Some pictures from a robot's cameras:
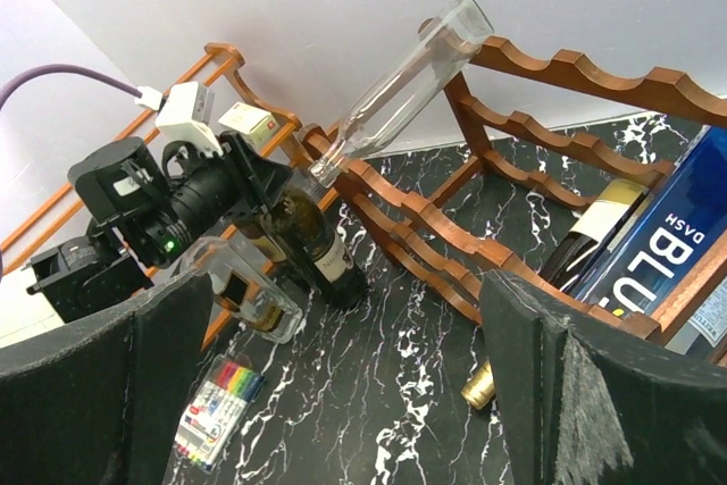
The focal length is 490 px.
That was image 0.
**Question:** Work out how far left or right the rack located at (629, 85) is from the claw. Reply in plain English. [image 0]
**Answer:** 23.4 centimeters right, approximately.

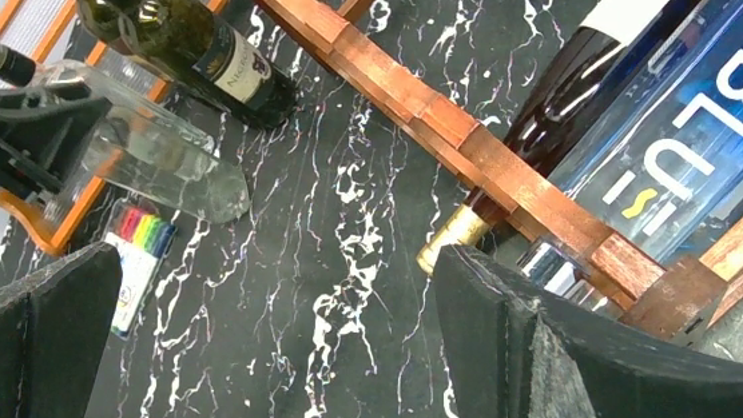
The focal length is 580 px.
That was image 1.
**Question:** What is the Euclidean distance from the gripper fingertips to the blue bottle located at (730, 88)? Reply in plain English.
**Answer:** About 24.5 centimeters straight-line.

